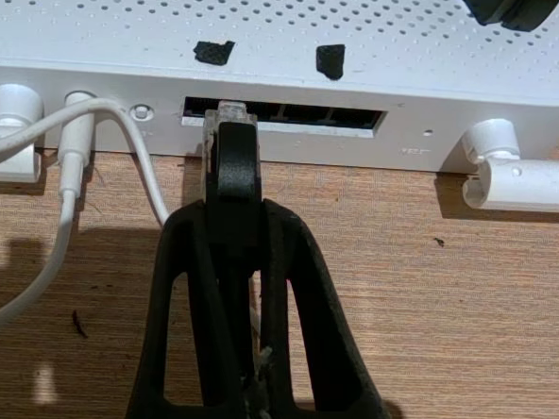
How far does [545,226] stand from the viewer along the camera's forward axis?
19.9 centimetres

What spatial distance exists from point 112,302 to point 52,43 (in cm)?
6.7

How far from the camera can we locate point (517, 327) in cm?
17.8

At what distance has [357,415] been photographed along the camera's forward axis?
0.265 feet

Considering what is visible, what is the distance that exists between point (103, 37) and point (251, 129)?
54mm

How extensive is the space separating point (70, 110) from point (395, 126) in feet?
0.289

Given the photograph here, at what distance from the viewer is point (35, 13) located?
0.154 meters

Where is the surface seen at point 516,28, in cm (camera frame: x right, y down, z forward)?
(6.4, -5.0, 18.7)

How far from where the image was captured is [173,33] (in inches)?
6.29

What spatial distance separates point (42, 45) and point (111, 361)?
81mm

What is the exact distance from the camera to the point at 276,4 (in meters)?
0.173

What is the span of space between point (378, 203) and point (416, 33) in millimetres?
48

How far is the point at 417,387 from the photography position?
0.162 meters

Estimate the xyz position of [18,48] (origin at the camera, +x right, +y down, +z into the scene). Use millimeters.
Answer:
(-65, -40, 148)

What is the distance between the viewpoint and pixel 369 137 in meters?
0.182

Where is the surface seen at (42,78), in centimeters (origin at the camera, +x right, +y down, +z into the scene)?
(-5.9, -3.3, 14.9)

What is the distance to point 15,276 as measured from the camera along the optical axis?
0.497 feet

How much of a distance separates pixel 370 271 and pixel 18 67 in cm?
10.8

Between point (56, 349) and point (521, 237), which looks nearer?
point (56, 349)
